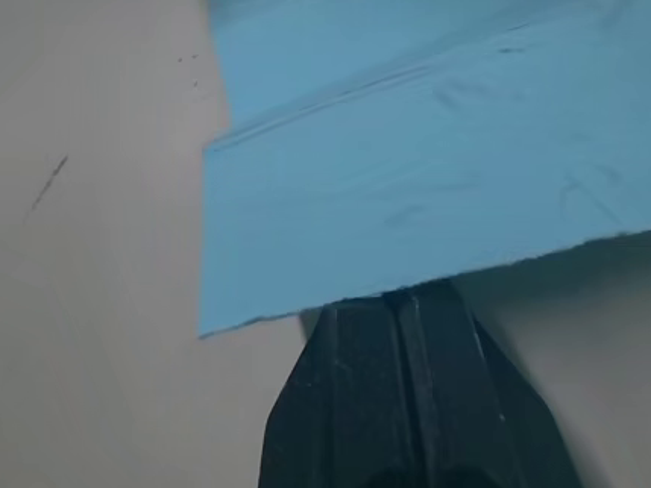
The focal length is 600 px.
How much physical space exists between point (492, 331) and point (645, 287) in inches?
0.91

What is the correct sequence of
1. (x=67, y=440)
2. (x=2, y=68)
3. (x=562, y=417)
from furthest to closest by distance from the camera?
(x=2, y=68) → (x=67, y=440) → (x=562, y=417)

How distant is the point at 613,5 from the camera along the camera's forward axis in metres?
0.103

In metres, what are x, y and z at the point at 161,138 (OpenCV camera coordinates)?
(-0.042, -0.027, 0.151)

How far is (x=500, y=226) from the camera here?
0.082m

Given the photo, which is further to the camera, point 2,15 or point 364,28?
point 2,15

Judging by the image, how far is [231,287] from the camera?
0.298 ft

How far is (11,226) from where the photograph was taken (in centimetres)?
16.0

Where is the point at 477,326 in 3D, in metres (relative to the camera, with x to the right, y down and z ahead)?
(0.019, 0.010, 0.074)

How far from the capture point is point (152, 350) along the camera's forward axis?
0.122 m

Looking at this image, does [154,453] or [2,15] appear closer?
[154,453]

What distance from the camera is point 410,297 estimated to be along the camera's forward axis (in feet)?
0.249

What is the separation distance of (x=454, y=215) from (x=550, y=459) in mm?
35

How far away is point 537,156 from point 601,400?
37 millimetres

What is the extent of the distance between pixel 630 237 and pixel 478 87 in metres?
0.036

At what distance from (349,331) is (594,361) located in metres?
0.039

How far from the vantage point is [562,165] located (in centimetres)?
8.5

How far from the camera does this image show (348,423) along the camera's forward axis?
0.063 metres

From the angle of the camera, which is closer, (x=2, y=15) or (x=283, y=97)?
(x=283, y=97)

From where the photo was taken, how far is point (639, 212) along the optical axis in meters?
0.081

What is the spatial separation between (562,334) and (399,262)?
0.091 ft

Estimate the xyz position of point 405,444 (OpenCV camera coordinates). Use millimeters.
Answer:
(8, 21, 62)

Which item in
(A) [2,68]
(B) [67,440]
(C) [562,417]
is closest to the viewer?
(C) [562,417]
